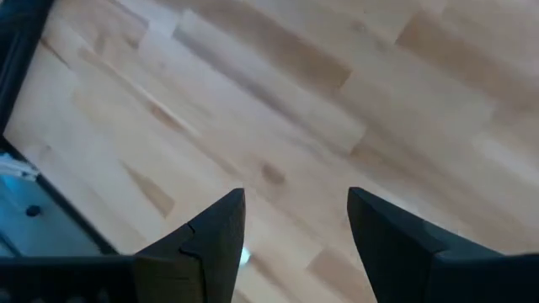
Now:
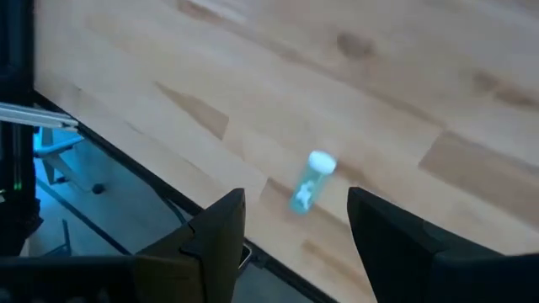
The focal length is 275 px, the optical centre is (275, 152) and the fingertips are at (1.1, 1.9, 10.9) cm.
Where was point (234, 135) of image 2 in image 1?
[176, 216]
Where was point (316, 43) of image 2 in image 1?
[248, 166]
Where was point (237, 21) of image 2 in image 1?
[195, 135]
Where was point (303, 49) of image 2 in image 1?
[239, 168]
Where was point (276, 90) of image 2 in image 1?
[215, 191]
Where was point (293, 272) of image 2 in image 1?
out of view
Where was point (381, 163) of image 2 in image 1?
[281, 261]
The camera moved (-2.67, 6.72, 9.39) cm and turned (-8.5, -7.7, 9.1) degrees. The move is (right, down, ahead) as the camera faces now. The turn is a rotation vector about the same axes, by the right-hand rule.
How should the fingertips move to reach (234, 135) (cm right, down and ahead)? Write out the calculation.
Same point in image 1: (176, 216)
Lens distortion: small
With the camera's turn undone = (176, 216) rotated by (8.5, 7.7, -9.1) degrees = (225, 184)
Disparity in y = 184 − 135 = 49 px
Pixels from centre = 184 − 152 = 32 px
Depth = (focal length × move down − pixels from centre × move ahead) ÷ disparity = (275 × 6.72 − 32 × 9.39) ÷ 49 = (1848 − 300.48) ÷ 49 = 1547.52 ÷ 49 = 31.6 cm
Right of the camera = (x − centre x) × depth ÷ focal length = (234 − 275) × 31.6 ÷ 275 = -4.7 cm
Down from the camera = (y − centre y) × depth ÷ focal length = (135 − 152) × 31.6 ÷ 275 = -2.0 cm
Offset = (right, down, depth) − fingertips = (-4.7, -2.0, 31.6) − (1.1, 1.9, 10.9) = (-5.8, -3.9, 20.7) cm
Would the fingertips close on that exact spot? no
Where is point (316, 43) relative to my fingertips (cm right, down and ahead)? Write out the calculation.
Same point in image 1: (248, 166)
Lens distortion: small
With the camera's turn undone = (248, 166) rotated by (8.5, 7.7, -9.1) degrees = (284, 126)
Disparity in y = 126 − 43 = 83 px
Pixels from centre = 126 − 152 = -26 px
Depth = (focal length × move down − pixels from centre × move ahead) ÷ disparity = (275 × 6.72 − (-26) × 9.39) ÷ 83 = (1848 − (-244.14)) ÷ 83 = 2092.14 ÷ 83 = 25.2 cm
Right of the camera = (x − centre x) × depth ÷ focal length = (316 − 275) × 25.2 ÷ 275 = 3.8 cm
Down from the camera = (y − centre y) × depth ÷ focal length = (43 − 152) × 25.2 ÷ 275 = -10.0 cm
Offset = (right, down, depth) − fingertips = (3.8, -10.0, 25.2) − (1.1, 1.9, 10.9) = (2.7, -11.9, 14.3) cm
Would the fingertips close on that exact spot? no
